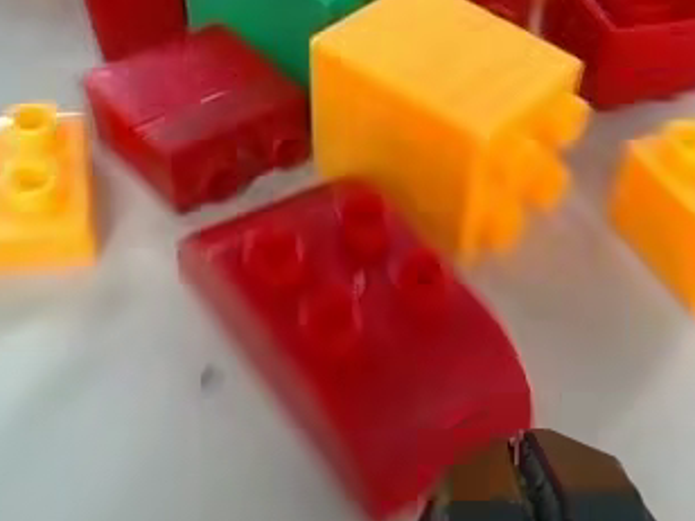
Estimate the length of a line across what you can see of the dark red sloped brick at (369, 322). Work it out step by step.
Actual size: about 3.2 cm
Endpoints: (274, 394), (446, 266)
Size in pixels = sqrt((446 - 274)^2 + (394 - 266)^2) = 214 px
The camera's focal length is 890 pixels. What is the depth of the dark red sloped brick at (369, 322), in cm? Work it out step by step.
Depth = focal length * actual size / size in pixels = 890 * 3.2 / 214 = 13.3 cm
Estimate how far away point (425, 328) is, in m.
0.131
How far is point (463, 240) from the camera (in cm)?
15.8
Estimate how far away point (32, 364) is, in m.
0.145
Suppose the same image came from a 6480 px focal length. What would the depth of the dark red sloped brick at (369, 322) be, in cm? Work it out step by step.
Depth = focal length * actual size / size in pixels = 6480 * 3.2 / 214 = 96.9 cm
